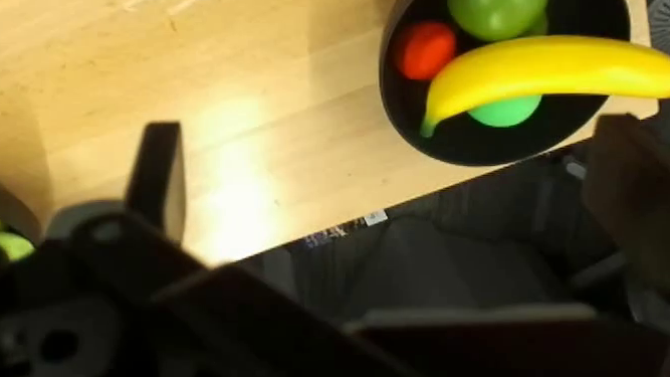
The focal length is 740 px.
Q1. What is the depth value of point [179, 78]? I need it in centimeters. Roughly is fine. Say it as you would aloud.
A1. Fifty-three centimetres

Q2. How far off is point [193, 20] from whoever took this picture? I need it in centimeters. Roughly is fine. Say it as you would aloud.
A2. Fifty-one centimetres

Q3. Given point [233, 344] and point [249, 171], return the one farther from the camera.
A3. Point [249, 171]

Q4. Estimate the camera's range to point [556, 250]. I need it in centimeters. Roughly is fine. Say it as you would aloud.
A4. One hundred seventy-one centimetres

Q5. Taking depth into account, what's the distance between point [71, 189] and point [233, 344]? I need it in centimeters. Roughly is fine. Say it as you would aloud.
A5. Fifty-two centimetres

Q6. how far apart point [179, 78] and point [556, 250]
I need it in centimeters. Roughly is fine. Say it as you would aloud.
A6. One hundred thirty-five centimetres

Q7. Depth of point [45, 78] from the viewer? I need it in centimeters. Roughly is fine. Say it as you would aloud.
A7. Fifty-one centimetres

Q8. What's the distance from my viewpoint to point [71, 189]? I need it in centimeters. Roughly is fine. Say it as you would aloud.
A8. Fifty-seven centimetres

